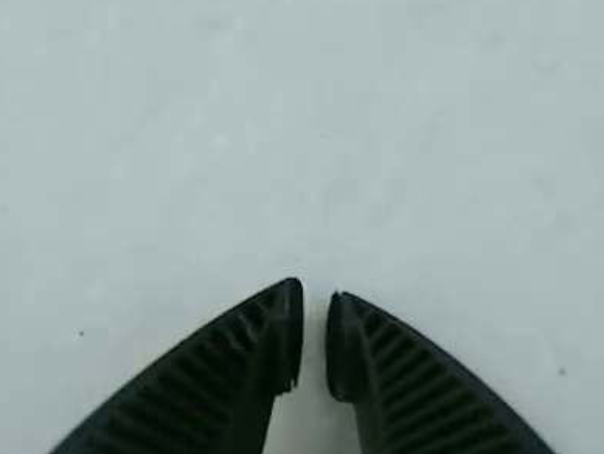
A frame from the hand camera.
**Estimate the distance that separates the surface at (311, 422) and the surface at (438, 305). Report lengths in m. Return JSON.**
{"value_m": 0.037}

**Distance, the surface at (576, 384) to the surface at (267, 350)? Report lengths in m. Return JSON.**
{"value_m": 0.065}

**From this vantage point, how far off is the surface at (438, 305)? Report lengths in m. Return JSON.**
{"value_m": 0.150}

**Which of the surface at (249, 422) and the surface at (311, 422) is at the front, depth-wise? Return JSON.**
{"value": "surface at (249, 422)"}

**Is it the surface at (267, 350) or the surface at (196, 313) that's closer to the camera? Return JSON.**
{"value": "surface at (267, 350)"}

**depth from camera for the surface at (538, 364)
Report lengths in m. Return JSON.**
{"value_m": 0.141}

